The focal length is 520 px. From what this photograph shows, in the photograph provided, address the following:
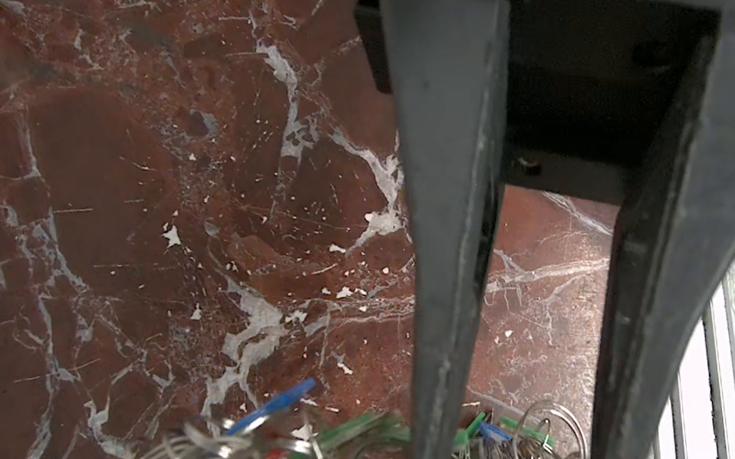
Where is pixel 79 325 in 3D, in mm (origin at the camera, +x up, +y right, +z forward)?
(-55, -162, 349)

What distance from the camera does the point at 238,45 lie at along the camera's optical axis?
40.9cm

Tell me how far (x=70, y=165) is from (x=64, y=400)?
0.137m

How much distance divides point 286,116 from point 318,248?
93mm

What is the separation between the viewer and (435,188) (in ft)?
0.285

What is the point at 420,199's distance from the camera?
0.087 meters

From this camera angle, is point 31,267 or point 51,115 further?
point 51,115

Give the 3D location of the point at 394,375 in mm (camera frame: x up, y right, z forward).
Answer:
(-86, 19, 323)

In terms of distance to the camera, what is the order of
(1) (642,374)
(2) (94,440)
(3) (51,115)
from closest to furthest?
(1) (642,374)
(2) (94,440)
(3) (51,115)

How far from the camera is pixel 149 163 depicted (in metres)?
0.382

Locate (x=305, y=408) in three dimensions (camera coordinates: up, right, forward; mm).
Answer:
(-101, -34, 320)

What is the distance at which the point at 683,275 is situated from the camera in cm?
7.4

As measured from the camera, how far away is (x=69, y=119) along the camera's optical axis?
1.298ft

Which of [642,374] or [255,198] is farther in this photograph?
[255,198]

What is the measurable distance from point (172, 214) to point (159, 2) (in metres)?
0.151

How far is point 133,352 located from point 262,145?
5.64 inches

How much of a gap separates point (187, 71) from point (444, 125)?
0.351m

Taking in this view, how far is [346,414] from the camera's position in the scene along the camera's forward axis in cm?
31.8

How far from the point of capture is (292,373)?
0.328 m

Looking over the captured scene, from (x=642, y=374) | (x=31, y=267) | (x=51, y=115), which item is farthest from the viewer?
(x=51, y=115)

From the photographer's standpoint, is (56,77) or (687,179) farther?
(56,77)

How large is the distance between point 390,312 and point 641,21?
0.268 m

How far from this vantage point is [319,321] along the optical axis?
33.8 cm
